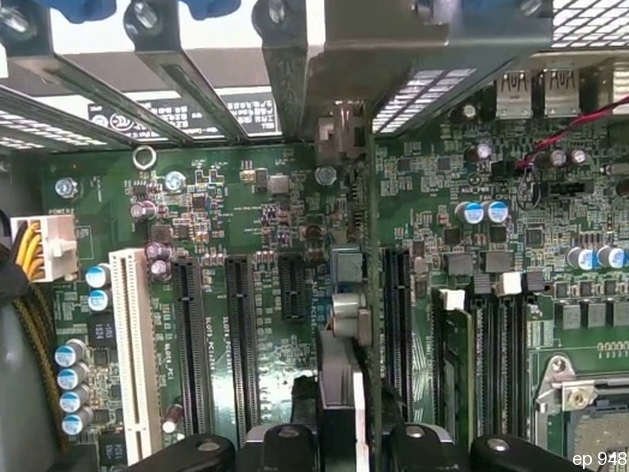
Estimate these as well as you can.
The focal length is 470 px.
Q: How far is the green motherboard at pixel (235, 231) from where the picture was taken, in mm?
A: 186
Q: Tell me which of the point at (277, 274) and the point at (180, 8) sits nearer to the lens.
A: point at (180, 8)
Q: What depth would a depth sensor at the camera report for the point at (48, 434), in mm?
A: 185
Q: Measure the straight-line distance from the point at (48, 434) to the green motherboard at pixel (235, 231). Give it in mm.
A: 110
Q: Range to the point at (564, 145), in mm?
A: 186
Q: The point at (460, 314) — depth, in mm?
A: 167
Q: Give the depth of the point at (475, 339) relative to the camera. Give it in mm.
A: 189
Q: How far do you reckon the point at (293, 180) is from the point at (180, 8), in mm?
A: 113
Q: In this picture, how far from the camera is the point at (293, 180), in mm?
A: 186
